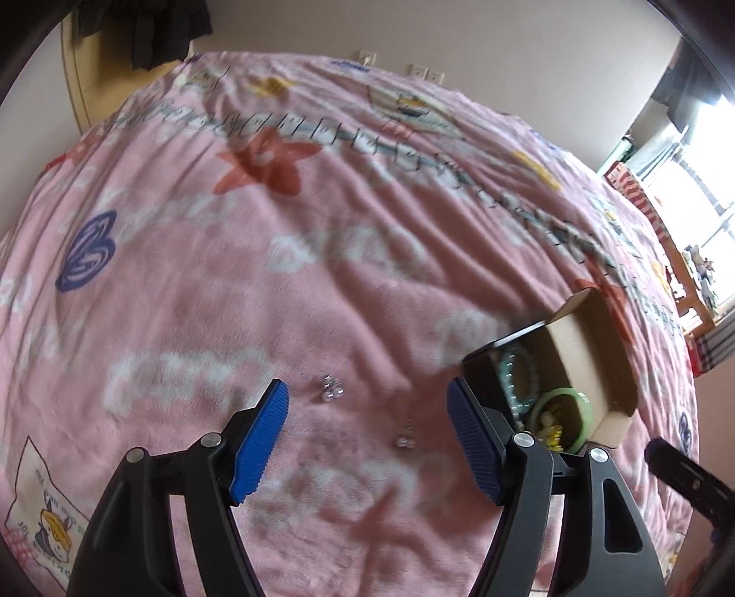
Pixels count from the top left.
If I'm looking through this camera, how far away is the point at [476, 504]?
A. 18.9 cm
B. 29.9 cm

A. 18.9 cm

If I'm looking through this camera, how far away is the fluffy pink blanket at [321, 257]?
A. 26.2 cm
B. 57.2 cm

A. 26.2 cm

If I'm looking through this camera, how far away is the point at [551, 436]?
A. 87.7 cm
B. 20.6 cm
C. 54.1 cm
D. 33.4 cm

B. 20.6 cm

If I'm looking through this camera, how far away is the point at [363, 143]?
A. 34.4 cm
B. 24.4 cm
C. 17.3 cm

A. 34.4 cm

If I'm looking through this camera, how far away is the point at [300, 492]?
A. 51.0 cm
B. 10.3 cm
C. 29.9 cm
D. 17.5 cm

D. 17.5 cm

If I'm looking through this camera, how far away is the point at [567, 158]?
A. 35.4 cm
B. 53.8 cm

B. 53.8 cm

